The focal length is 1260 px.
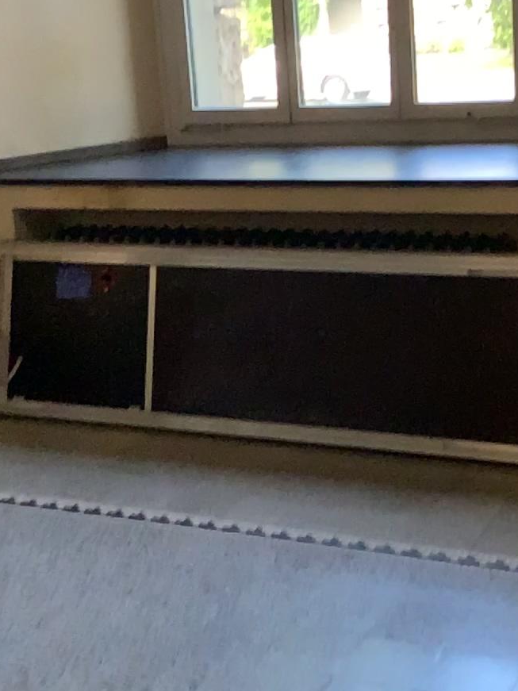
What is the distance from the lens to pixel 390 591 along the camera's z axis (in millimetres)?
3321

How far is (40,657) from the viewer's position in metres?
3.12

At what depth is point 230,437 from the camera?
14.9ft

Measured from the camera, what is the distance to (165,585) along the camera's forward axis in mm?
3461

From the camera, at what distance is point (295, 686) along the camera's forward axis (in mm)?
2896

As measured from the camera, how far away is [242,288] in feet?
14.8

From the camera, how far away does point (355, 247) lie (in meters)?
4.52

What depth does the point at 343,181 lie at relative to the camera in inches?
176

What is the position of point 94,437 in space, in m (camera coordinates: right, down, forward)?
(-0.61, 0.33, 4.71)

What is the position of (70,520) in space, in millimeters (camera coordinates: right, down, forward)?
(-581, 536, 3967)

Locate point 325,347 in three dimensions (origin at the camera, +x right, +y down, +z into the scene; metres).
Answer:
(0.23, 0.01, 4.39)

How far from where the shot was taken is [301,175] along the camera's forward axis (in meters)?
4.58
